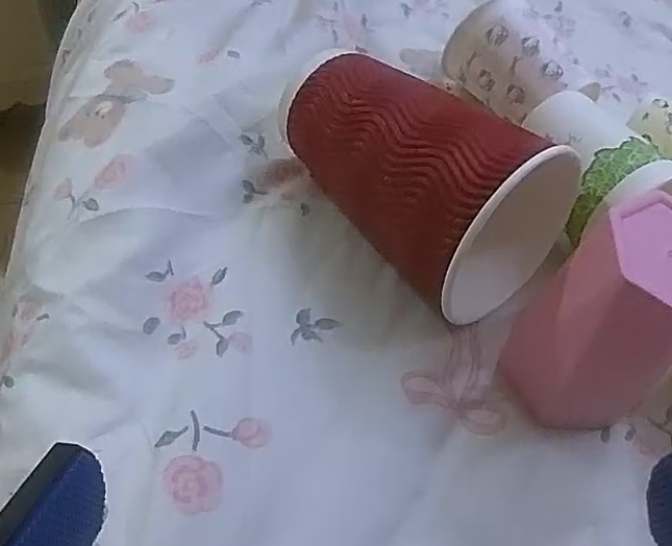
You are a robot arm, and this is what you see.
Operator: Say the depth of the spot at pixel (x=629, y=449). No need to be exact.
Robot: ~25 cm.
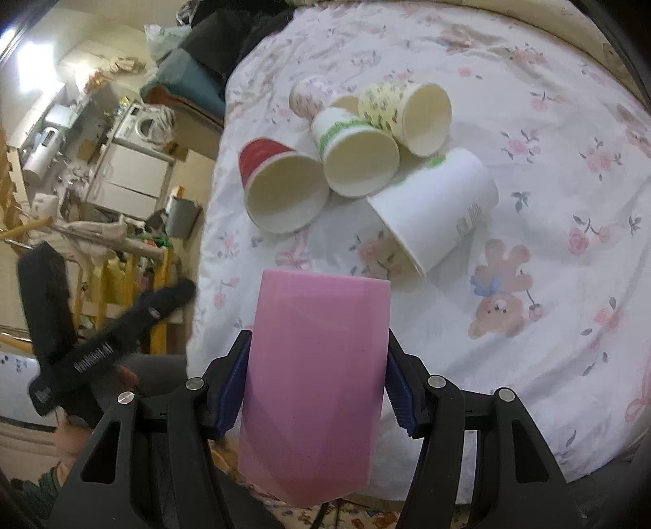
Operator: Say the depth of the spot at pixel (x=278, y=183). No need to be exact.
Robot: ~23 cm.
